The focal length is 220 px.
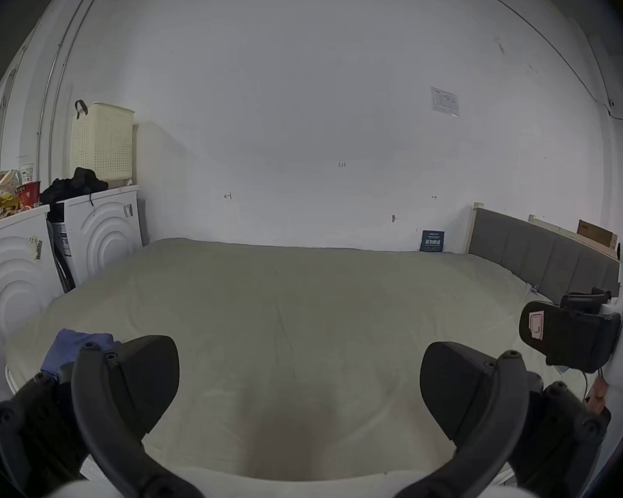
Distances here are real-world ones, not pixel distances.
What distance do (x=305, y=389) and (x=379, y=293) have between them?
46.0 centimetres

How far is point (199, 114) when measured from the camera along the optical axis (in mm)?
992

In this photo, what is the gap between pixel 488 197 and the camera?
118.2 cm

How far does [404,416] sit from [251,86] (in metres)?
1.479

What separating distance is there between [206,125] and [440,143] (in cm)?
140.7

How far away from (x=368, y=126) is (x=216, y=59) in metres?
1.010

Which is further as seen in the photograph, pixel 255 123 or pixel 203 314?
pixel 255 123

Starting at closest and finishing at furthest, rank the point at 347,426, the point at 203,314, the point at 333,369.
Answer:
1. the point at 347,426
2. the point at 333,369
3. the point at 203,314

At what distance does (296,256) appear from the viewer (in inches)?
41.16

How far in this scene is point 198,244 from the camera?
110.5 centimetres

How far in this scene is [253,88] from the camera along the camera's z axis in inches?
37.94

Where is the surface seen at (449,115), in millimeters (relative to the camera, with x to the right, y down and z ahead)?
(888, -831, 1022)

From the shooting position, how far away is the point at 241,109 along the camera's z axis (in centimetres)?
100.3

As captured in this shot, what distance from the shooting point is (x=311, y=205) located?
119.1 centimetres

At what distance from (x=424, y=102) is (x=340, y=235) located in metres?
0.989

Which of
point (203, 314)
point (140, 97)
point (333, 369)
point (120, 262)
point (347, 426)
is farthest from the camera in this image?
point (140, 97)

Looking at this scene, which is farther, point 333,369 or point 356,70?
point 356,70

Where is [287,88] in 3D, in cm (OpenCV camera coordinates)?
(-12.1, -88.4, 97.6)

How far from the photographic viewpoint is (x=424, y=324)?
56.2cm

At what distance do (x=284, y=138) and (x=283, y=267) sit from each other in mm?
695

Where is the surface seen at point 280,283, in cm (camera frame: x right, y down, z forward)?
(-11.1, 12.6, 76.6)

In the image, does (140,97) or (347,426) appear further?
(140,97)

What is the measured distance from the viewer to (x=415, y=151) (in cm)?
110.2
